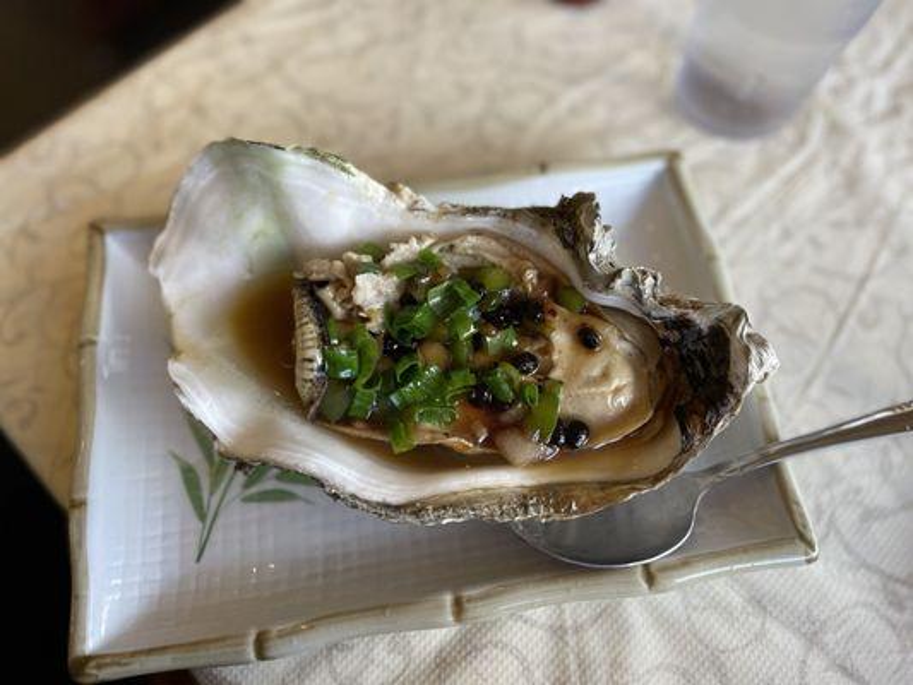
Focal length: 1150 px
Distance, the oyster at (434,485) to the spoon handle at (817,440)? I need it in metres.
0.116 m
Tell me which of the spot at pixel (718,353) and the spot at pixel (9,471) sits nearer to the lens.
the spot at pixel (718,353)
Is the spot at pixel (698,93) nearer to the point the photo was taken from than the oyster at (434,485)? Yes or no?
no
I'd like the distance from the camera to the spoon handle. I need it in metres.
0.348 m
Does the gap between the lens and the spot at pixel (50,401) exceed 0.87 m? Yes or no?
no
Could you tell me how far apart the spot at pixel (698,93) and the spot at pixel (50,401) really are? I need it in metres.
0.277 m
